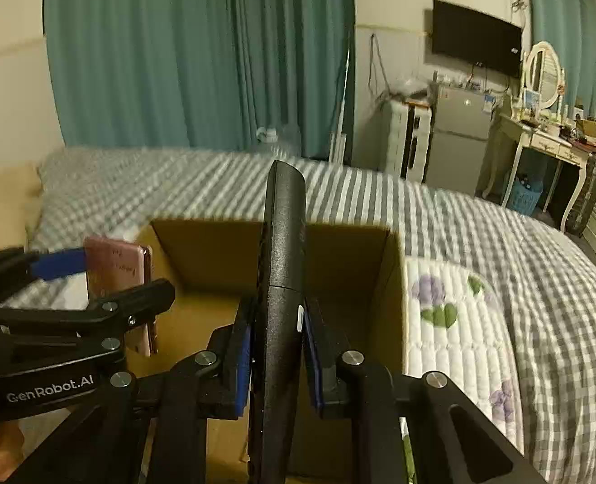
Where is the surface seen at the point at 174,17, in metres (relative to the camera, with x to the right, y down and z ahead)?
(-0.663, -1.244, 1.059)

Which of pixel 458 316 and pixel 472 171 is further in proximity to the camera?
pixel 472 171

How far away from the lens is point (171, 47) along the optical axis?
1134mm

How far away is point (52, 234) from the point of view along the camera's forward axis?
1.039 ft

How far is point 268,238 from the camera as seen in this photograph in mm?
115

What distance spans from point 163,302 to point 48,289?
0.920 ft

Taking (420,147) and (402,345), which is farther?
(420,147)

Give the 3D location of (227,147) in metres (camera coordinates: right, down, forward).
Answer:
(-0.537, -0.726, 2.016)

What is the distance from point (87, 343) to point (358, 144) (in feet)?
7.347

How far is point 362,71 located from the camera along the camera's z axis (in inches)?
68.56

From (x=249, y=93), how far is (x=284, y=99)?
295 millimetres

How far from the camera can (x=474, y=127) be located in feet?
4.677

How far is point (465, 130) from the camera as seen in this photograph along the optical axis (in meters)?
1.455

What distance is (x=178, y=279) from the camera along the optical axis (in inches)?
11.42

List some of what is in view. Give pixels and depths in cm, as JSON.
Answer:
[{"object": "grey-and-white checked bed", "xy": [505, 236], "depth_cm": 35.8}, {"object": "long black plastic remote control", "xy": [282, 290], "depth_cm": 10.4}]

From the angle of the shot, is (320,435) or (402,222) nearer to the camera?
(320,435)

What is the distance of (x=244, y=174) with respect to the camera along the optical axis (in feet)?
1.601

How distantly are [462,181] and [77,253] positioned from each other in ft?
6.636
